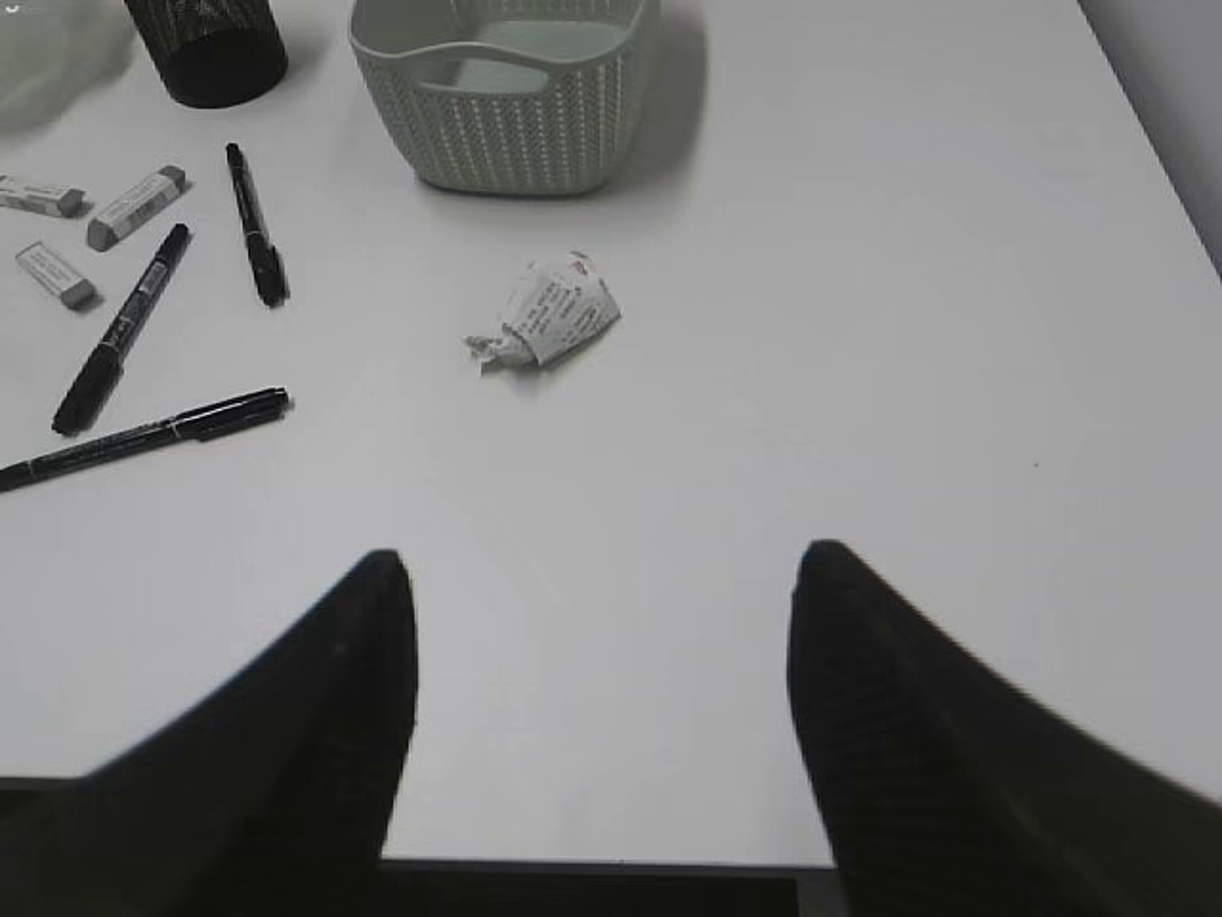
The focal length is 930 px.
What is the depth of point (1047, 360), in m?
0.42
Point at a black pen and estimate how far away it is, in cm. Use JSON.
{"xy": [264, 258], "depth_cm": 48.5}
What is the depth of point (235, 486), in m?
0.41
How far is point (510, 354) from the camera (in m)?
0.43
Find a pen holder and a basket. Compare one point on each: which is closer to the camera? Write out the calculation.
Pen holder: at (214, 48), depth ~ 56.3 cm
Basket: at (503, 96), depth ~ 45.4 cm
Compare the depths: 45.4 < 56.3
Answer: basket
